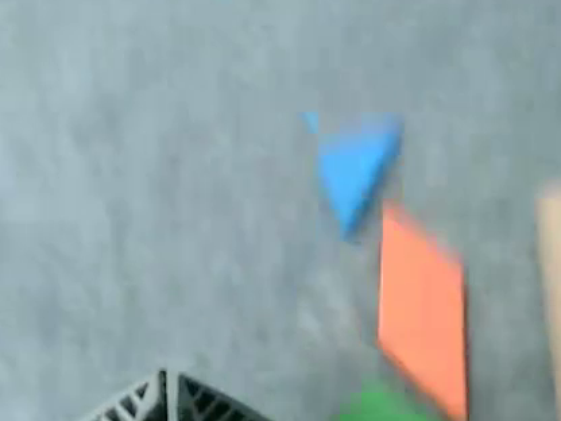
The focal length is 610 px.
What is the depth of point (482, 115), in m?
0.224
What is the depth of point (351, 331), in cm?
19.7
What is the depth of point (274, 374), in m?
0.196
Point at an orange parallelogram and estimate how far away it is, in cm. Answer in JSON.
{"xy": [422, 305], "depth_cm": 18.7}
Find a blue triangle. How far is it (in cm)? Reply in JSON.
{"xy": [353, 159], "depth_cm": 22.4}
